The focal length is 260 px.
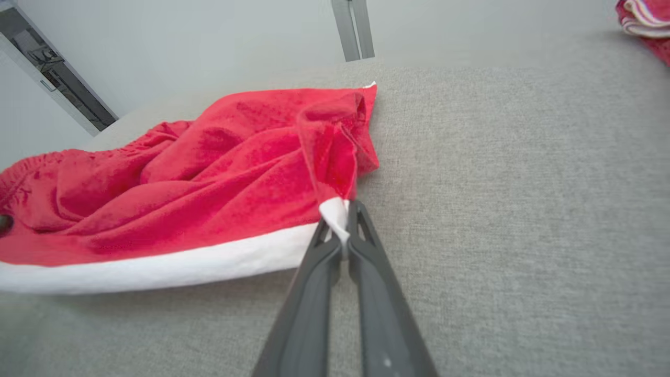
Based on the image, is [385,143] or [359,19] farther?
[359,19]

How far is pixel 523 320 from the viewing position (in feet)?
0.343

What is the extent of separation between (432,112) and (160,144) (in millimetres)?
231

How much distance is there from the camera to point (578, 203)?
128mm

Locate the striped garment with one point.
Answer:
[646,21]

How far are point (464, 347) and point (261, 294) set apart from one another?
0.341ft

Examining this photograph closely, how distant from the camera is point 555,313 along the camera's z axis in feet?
0.337

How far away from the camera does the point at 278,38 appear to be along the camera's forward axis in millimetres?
669

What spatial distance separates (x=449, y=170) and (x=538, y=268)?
7.1 cm

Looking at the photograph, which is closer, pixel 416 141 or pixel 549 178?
pixel 549 178

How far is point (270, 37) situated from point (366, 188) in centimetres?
66.1

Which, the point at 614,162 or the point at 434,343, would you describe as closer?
the point at 434,343

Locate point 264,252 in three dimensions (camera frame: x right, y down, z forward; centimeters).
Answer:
(-3.4, 3.2, 12.4)

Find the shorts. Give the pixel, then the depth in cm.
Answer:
(209, 151), 17.7 cm

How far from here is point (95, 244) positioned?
15.1 cm

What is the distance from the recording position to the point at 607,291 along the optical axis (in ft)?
0.334

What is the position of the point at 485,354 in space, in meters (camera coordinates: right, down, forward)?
(0.062, 0.068, 0.102)

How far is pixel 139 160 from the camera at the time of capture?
0.630 ft

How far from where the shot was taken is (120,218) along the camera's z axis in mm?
155
